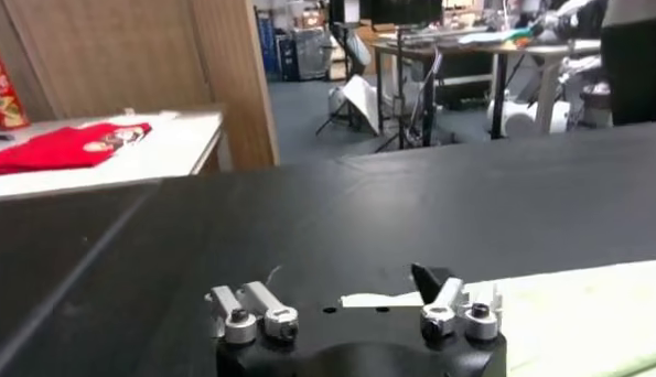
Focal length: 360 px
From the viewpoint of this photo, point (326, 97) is 483.1 centimetres away.
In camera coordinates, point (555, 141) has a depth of 54.5 centimetres.
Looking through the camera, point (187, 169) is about 63.4 centimetres away.
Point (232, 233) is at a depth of 39.7 centimetres.
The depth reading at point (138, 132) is 77.4 centimetres.
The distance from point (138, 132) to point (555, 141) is 78.8 centimetres.
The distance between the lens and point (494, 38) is 173.2 centimetres.
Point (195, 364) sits 24.7 centimetres from the camera.
